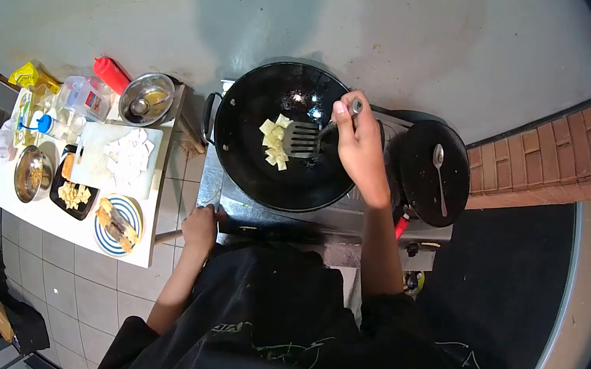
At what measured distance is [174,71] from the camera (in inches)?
23.05

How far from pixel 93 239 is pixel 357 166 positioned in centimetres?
76.9

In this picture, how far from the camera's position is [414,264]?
74.9 centimetres

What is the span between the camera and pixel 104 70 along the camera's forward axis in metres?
0.468

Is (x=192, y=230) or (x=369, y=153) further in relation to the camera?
(x=192, y=230)

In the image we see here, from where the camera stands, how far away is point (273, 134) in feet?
1.735

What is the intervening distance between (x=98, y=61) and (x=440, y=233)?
3.669 feet

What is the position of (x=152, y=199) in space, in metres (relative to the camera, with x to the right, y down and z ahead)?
(-0.418, 0.044, 0.615)

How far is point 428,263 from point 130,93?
118.2 cm

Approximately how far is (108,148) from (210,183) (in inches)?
12.63

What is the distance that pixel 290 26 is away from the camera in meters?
0.409

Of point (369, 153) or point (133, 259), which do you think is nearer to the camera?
point (369, 153)

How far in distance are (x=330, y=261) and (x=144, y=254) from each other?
0.552 m

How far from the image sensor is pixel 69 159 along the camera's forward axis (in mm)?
535

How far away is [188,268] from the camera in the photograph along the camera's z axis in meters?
0.384

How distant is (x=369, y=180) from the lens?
0.303m

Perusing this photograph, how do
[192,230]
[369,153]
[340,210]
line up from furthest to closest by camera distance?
1. [340,210]
2. [192,230]
3. [369,153]

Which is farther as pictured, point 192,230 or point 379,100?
point 379,100

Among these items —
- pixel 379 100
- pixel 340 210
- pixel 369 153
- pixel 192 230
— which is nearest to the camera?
pixel 369 153

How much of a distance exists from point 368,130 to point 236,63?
43.3 cm

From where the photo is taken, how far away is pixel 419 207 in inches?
22.79

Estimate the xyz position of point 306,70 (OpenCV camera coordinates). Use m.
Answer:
(0.029, -0.250, 0.489)

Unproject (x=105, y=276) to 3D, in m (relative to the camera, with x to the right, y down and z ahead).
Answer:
(-1.172, 0.590, 1.078)
